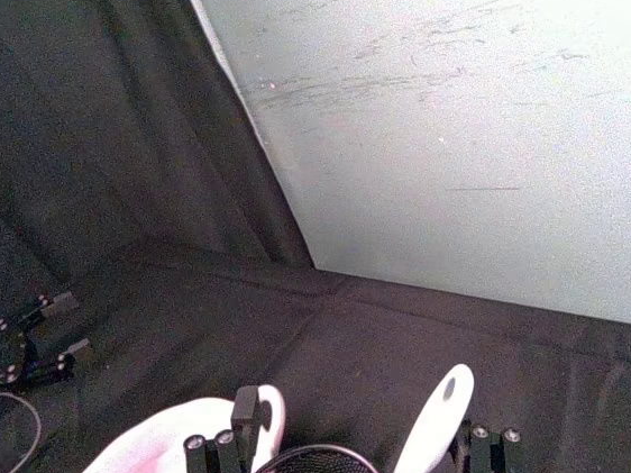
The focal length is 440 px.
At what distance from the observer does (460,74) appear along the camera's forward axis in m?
0.624

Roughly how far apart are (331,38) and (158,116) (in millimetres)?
390

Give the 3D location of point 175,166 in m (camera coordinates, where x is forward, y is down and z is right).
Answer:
(0.932, -0.147, -0.294)

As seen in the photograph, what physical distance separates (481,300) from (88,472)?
362 mm

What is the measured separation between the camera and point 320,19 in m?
0.710

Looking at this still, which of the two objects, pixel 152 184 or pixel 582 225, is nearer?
pixel 582 225

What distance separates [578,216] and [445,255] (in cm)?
25.2

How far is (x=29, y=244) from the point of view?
829 mm

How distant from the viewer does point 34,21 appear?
0.751 meters

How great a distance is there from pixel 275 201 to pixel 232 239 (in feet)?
0.452

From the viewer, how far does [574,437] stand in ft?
0.960

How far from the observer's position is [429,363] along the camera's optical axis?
0.385 meters

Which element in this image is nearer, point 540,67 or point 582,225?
point 540,67

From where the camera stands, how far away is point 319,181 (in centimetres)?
93.4

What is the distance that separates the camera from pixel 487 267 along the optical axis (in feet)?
2.598

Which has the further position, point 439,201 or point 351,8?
point 439,201

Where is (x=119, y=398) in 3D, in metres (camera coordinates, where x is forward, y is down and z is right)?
(0.502, 0.184, -0.223)

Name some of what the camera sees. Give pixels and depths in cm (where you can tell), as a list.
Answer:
- handle (437, 420)
- dark curtain (84, 134): 84.0 cm
